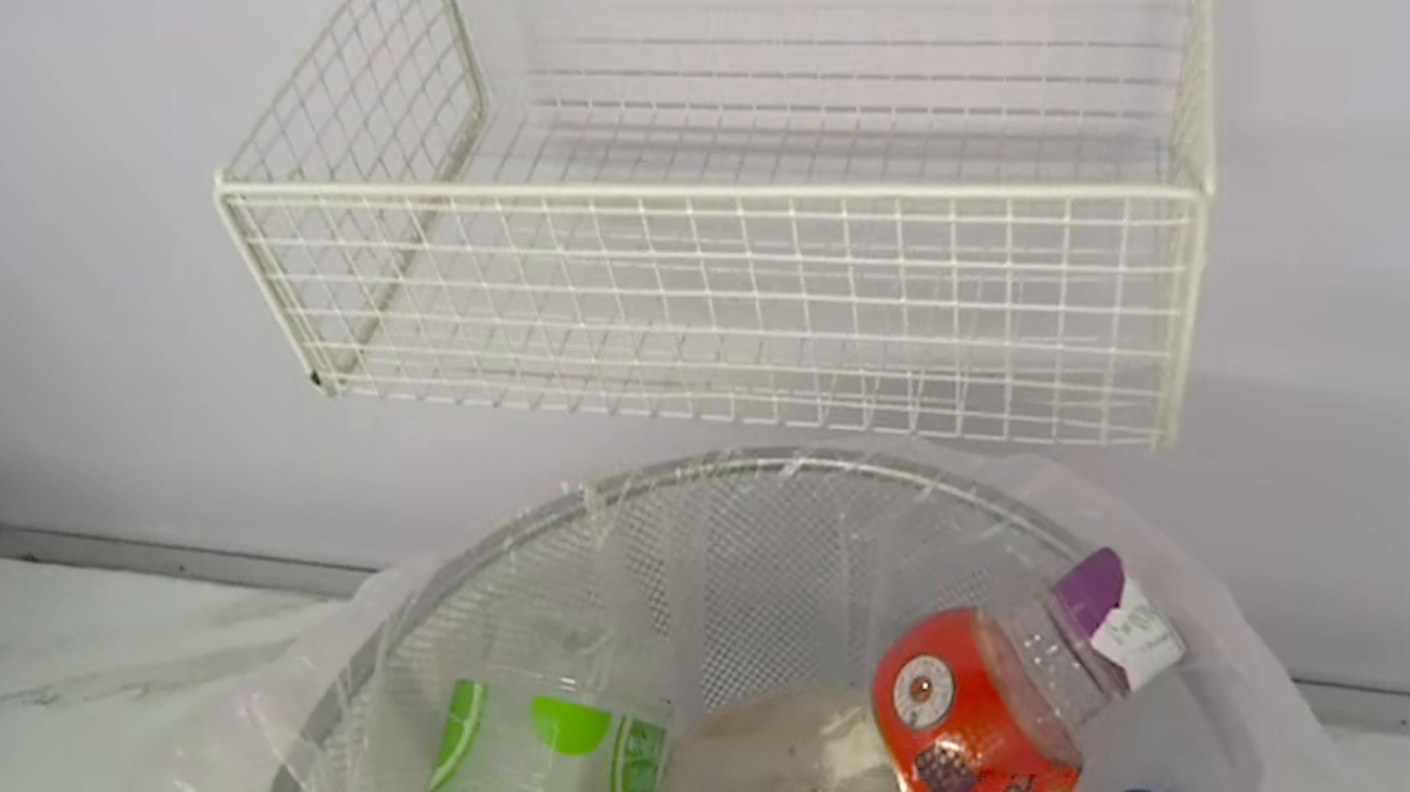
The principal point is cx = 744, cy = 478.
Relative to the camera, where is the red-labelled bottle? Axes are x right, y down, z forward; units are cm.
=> (5.9, 6.2, 31.1)
